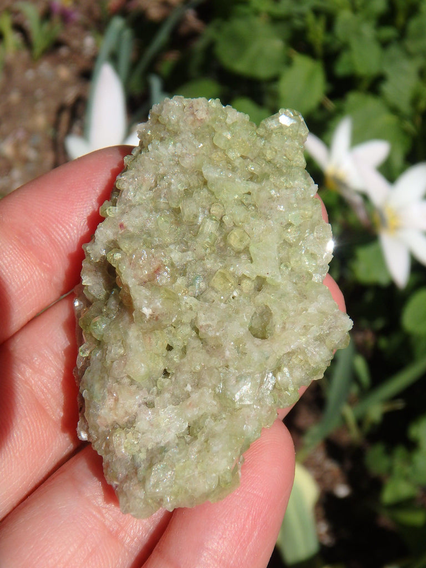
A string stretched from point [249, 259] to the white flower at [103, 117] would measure 5.1 in.
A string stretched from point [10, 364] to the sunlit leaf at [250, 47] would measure 7.6 in.
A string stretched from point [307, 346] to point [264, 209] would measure 1.8 in.
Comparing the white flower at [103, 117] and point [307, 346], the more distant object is the white flower at [103, 117].
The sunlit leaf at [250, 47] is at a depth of 16.4 in.
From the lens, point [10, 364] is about 12.4 in away.
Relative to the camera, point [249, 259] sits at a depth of 11.3 in.
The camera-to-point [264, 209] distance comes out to 11.4 in.
